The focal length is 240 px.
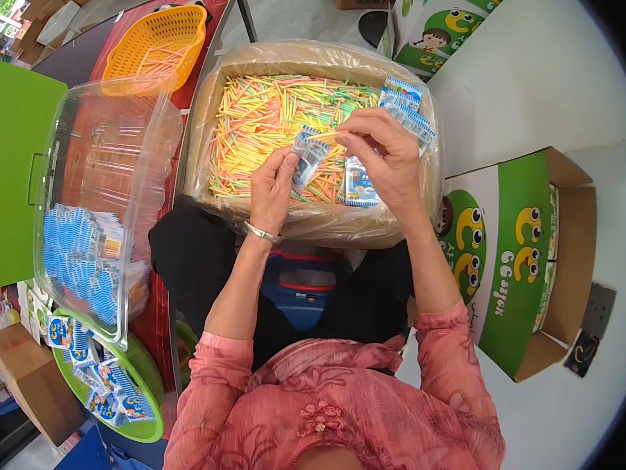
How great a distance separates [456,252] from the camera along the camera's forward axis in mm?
420

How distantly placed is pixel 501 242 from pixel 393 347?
0.298 meters

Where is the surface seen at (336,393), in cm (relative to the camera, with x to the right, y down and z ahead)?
(3.2, 18.4, 24.0)

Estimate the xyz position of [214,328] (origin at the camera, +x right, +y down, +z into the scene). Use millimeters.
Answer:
(-139, 135, 310)

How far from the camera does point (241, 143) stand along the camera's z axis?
423 millimetres

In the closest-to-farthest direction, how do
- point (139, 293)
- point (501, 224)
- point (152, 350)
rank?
1. point (501, 224)
2. point (139, 293)
3. point (152, 350)

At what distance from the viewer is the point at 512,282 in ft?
0.827

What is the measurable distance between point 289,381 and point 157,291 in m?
0.307

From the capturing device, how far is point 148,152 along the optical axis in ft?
0.849

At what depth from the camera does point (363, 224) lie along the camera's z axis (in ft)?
1.287

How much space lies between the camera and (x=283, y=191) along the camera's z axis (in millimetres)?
315

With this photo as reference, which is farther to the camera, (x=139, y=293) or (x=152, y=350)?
(x=152, y=350)

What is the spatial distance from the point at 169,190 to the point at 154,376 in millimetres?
395

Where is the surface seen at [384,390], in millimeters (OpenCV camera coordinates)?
(92, 189, 244)

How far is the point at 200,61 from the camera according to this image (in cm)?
34.8

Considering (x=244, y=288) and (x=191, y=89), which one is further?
(x=191, y=89)

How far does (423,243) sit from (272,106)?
357 millimetres

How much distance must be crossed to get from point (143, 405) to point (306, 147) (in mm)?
555

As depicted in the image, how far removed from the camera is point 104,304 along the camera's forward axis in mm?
288

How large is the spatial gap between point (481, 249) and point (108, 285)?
631 millimetres

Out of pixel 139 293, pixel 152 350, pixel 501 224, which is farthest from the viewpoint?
pixel 152 350

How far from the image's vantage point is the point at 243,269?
12.40 inches

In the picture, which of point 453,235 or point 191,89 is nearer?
point 191,89
